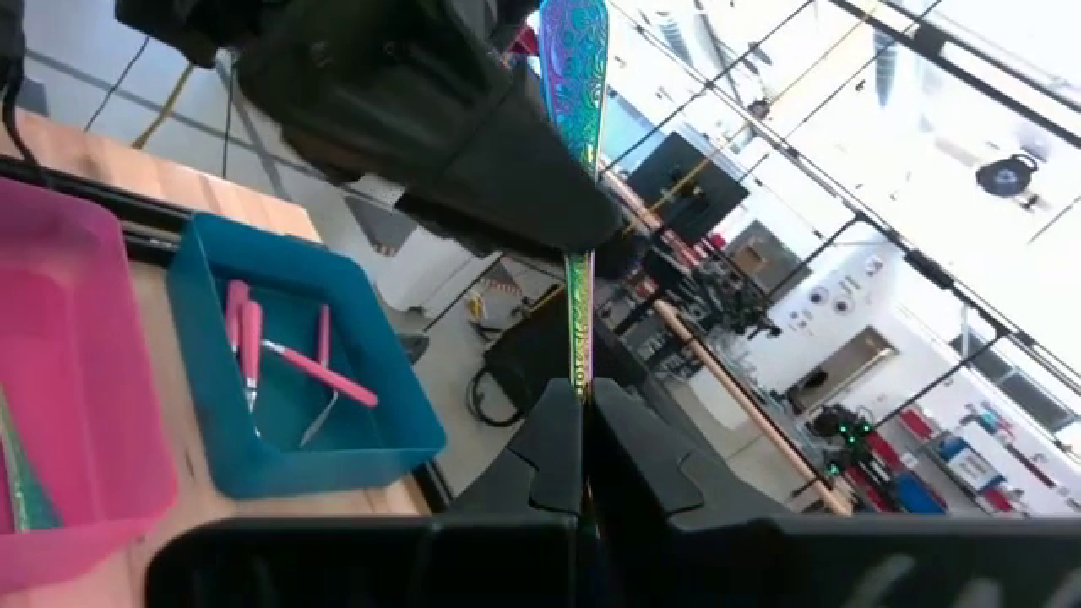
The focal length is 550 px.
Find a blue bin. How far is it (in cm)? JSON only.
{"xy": [335, 458], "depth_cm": 39.9}
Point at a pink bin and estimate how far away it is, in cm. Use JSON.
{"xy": [76, 380], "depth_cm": 35.8}
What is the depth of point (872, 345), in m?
3.572
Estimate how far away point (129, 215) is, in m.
0.487
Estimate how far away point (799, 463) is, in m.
2.296
